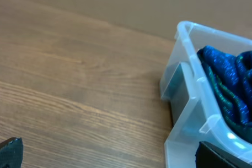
Operator: How far sideways must you move the gripper to be aligned with the blue garment at [235, 84]?
Robot: 18.6 centimeters right
Operator: Suppose you drive the end effector forward by 30 centimeters. Would you still come up short of the blue garment at [235, 84]? Write 1 for yes and 0 for no.
Robot: 0
